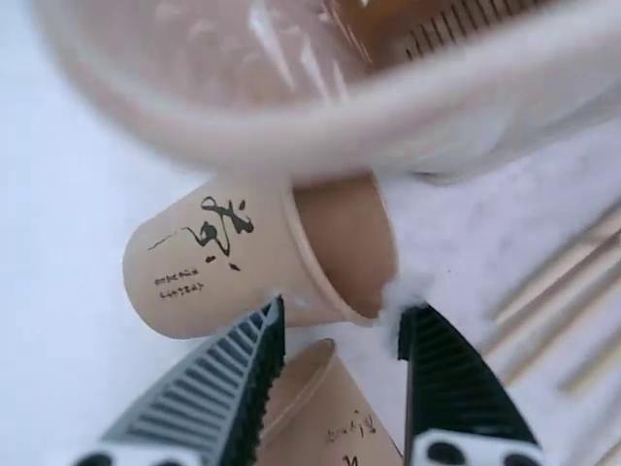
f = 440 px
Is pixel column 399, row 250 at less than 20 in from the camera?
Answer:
yes
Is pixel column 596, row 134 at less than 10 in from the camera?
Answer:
yes
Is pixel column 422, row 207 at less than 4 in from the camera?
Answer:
no
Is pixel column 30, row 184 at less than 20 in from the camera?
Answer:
yes
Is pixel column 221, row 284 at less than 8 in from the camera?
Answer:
yes
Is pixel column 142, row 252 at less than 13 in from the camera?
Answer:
yes
